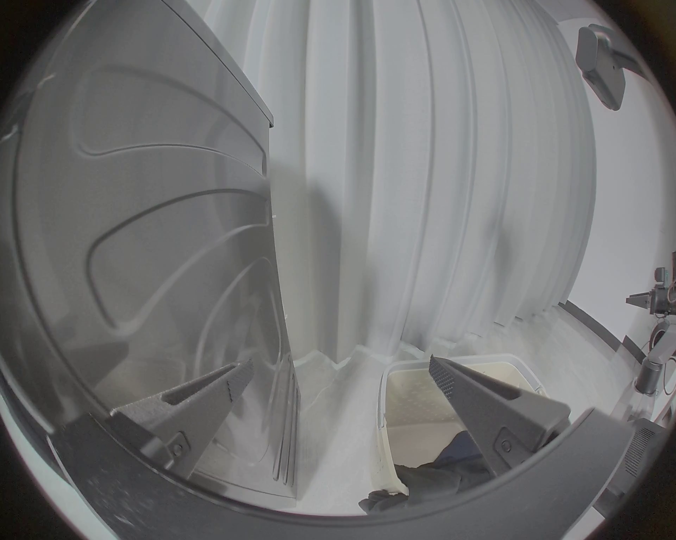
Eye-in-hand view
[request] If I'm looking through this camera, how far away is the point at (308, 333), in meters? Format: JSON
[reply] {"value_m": 0.721}
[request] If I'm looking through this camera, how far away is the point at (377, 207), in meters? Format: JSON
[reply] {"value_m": 0.575}
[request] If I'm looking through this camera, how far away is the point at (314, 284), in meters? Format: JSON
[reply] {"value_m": 0.648}
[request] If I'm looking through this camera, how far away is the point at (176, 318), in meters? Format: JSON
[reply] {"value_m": 0.093}
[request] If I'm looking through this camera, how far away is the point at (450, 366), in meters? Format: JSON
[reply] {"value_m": 0.081}
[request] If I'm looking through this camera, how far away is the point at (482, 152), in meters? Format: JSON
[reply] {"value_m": 0.498}
